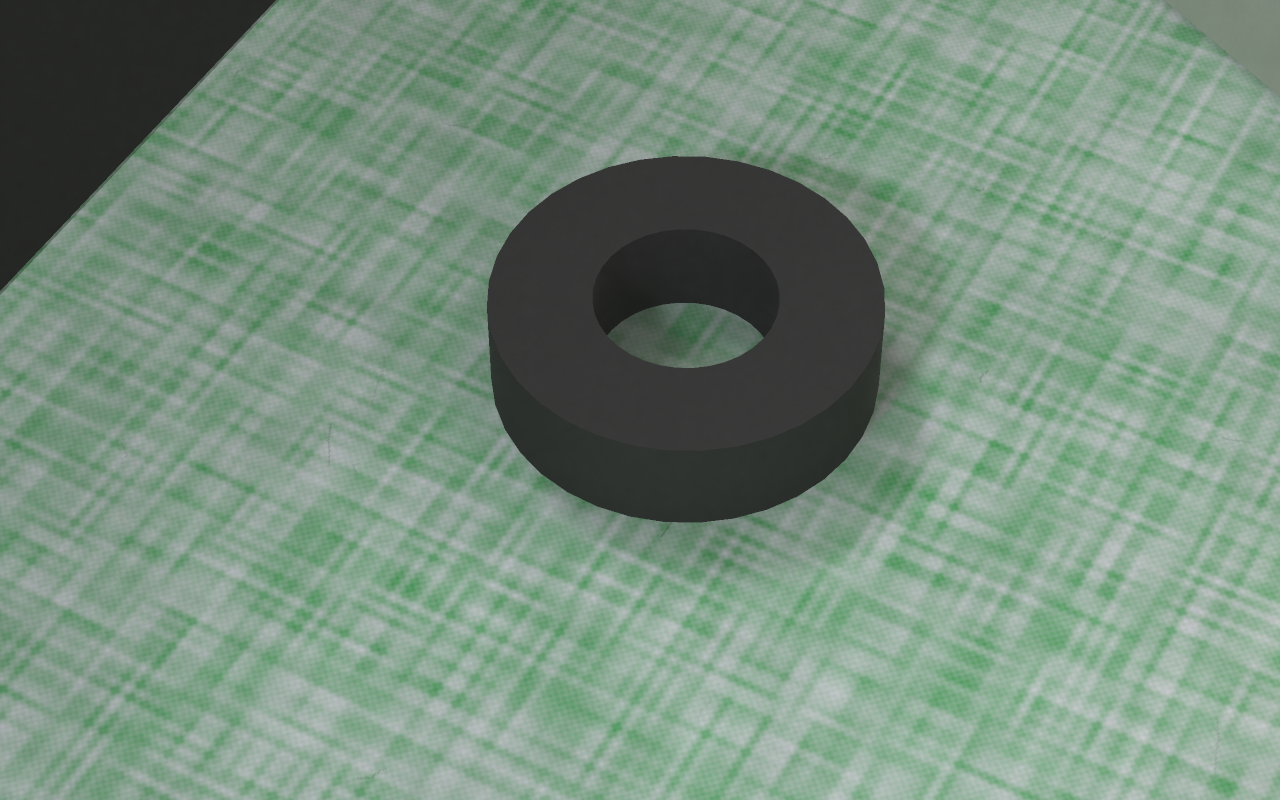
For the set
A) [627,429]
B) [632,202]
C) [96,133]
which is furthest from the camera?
[96,133]

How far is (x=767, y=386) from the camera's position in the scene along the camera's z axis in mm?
503

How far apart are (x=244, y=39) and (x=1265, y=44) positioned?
0.640 ft

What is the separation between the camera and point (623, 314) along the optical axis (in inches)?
21.15

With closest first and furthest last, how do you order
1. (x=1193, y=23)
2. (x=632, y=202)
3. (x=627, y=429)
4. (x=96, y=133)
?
(x=627, y=429)
(x=632, y=202)
(x=1193, y=23)
(x=96, y=133)

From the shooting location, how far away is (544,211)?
529 mm

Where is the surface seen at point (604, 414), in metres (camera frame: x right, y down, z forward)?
(-0.006, 0.002, 0.499)

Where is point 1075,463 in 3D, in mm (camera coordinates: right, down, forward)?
(74, 11, 517)

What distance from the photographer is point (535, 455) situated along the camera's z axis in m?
0.51

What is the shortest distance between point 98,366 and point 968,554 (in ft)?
0.51

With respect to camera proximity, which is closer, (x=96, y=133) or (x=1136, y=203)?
(x=1136, y=203)

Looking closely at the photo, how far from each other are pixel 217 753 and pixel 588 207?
11.8 cm

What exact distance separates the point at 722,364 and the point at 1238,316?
9.9cm

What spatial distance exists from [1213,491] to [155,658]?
0.18 m

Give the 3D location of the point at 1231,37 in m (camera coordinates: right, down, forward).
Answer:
(0.113, -0.069, 0.578)

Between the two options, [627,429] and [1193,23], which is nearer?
[627,429]

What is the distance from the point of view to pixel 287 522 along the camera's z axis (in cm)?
50.9

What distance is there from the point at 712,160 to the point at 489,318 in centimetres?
5.4

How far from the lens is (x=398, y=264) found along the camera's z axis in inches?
21.55

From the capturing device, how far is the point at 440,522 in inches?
20.04

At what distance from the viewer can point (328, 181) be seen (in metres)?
0.56

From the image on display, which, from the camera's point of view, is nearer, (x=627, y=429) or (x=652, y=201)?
(x=627, y=429)

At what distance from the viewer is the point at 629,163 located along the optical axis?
53.7 cm
